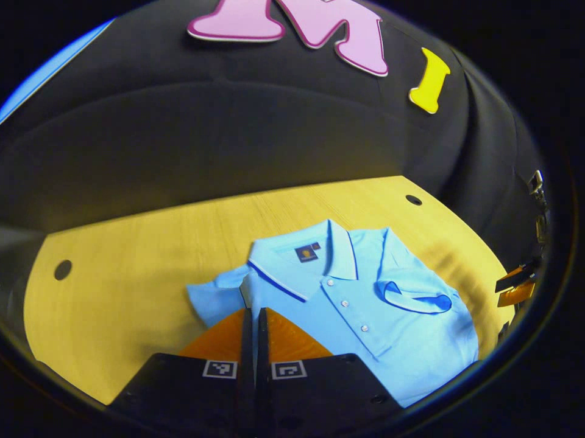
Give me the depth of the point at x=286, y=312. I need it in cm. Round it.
20 cm
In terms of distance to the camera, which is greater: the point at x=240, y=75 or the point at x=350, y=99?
the point at x=350, y=99
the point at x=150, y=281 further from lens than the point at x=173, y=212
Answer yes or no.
no
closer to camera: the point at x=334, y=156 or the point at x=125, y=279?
the point at x=125, y=279
